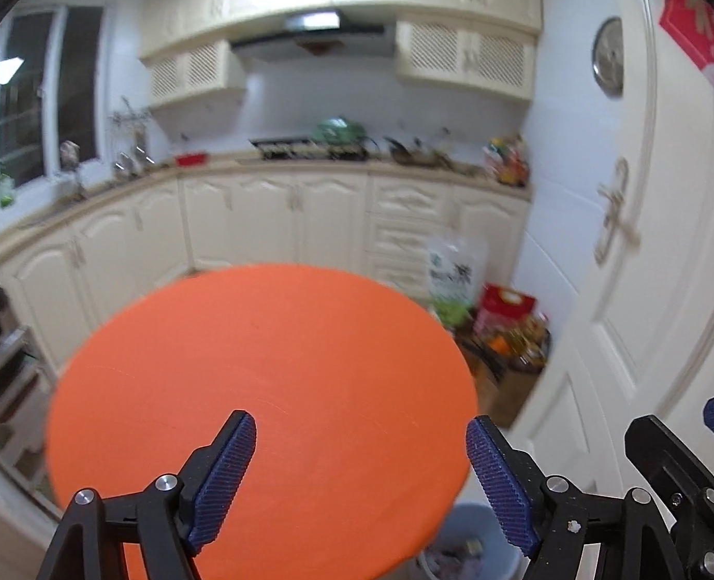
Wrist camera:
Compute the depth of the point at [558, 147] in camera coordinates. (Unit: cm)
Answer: Approx. 115.3 centimeters
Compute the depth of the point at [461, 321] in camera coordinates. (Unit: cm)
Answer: Approx. 155.3 centimeters
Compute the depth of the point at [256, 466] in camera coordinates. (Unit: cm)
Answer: Approx. 25.6 centimeters
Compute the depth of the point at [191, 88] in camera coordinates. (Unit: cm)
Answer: Approx. 183.3 centimeters
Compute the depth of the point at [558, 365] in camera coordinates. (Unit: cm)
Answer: Approx. 76.7 centimeters
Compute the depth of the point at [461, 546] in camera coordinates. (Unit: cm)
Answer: Approx. 68.8 centimeters
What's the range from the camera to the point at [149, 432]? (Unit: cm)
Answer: Approx. 27.0 centimeters
